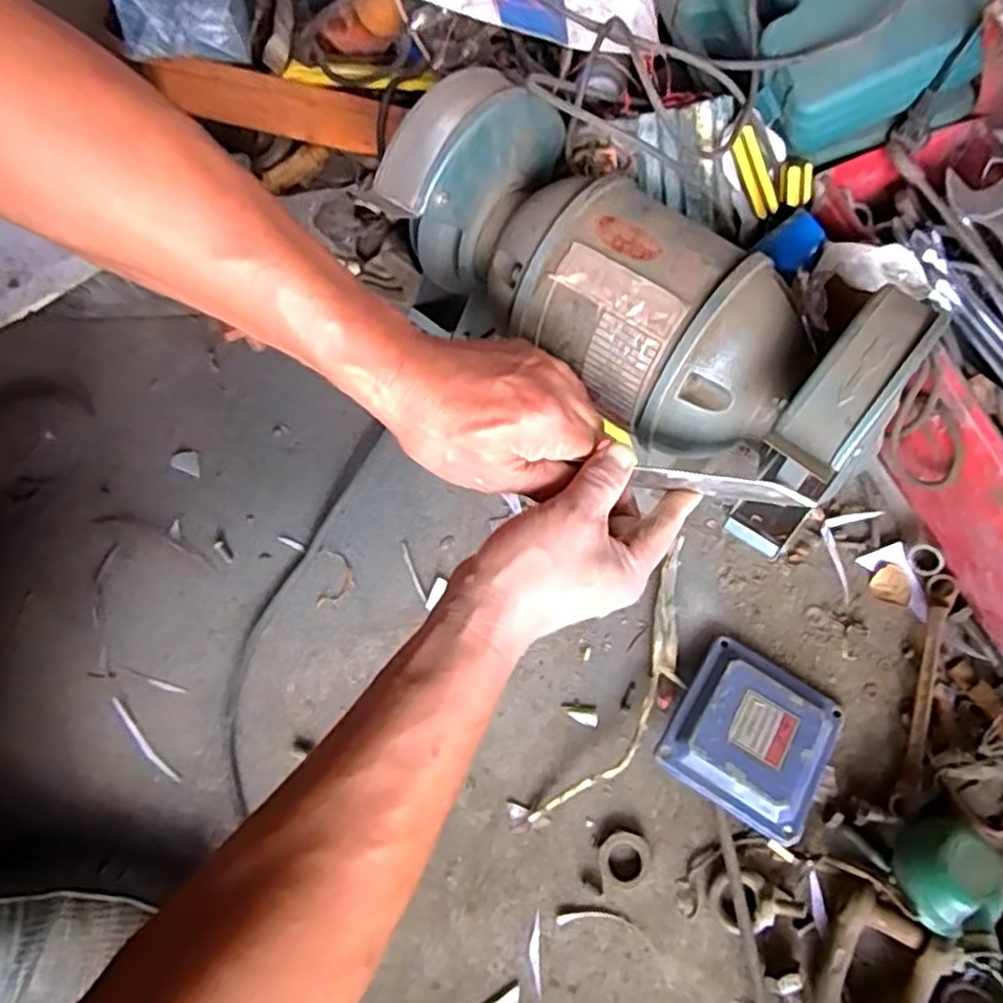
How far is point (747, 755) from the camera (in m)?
0.50
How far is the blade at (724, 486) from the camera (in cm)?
42.9
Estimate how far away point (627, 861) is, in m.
0.49
